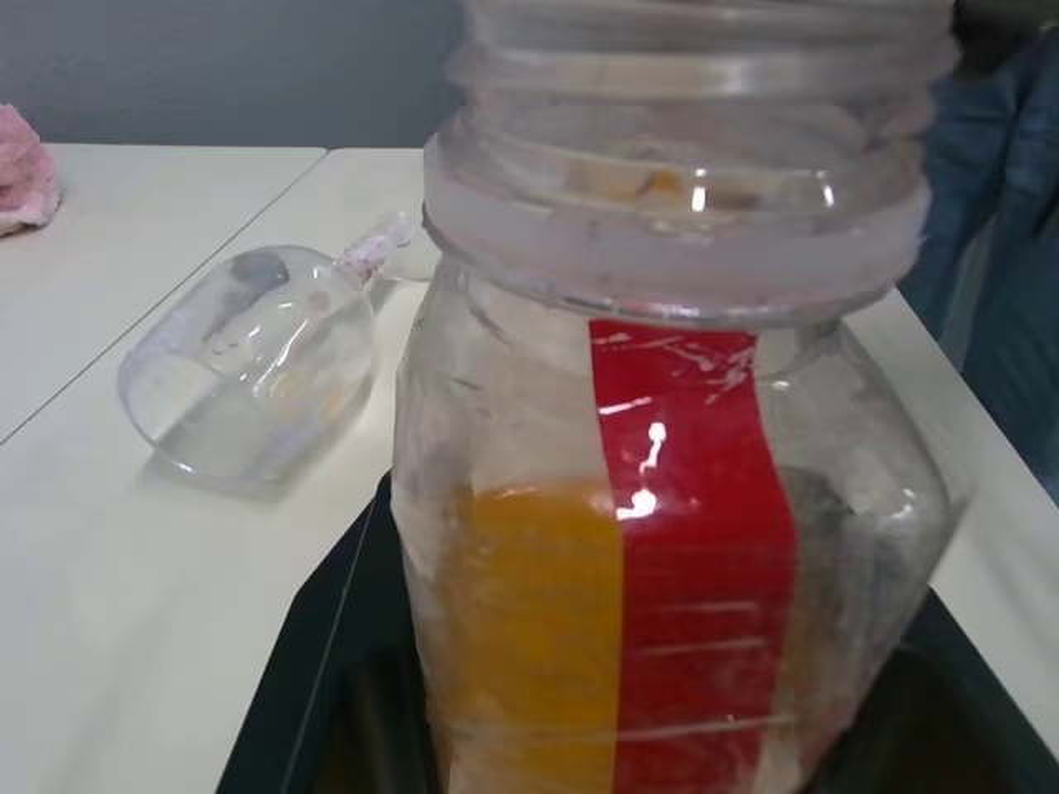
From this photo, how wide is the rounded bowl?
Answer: 3.1 in
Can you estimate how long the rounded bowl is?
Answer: 5.6 in
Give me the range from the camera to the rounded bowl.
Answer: 9.7 in
